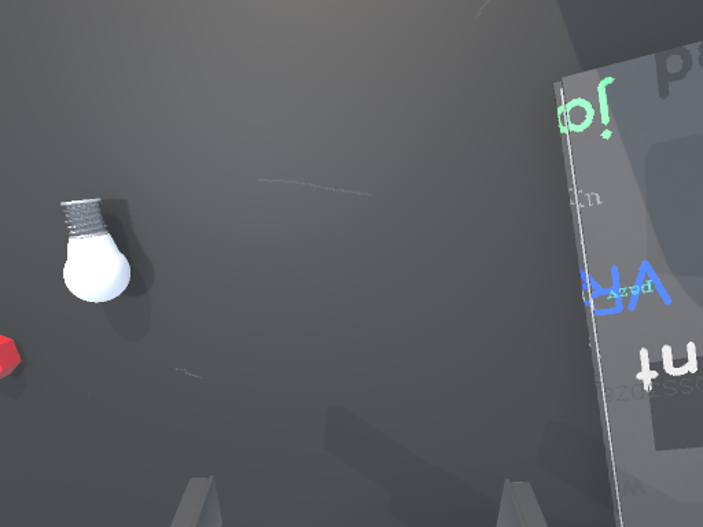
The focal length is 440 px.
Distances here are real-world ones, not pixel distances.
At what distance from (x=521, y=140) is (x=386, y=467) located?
11.9 centimetres

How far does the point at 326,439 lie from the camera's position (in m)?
0.161

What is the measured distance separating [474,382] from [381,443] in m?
0.041

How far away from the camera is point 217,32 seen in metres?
0.136

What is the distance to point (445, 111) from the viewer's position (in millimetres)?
130

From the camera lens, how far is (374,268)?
0.144 metres

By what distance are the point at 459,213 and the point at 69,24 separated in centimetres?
13.9

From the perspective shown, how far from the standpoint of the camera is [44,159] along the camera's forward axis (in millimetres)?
156

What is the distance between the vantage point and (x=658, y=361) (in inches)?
4.96

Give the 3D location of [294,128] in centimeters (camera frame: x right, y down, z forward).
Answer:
(-1.8, -4.2, 13.8)

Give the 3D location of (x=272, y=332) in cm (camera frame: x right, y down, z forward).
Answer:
(-2.8, 2.4, 15.5)

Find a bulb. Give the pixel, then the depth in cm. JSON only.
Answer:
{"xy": [92, 255], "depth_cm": 14.3}

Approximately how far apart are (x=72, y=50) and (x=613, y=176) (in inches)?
6.67

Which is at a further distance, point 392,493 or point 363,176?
point 392,493

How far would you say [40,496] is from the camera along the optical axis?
0.192 m

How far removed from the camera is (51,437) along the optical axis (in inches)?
7.24

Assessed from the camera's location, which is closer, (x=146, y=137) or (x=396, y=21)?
(x=396, y=21)
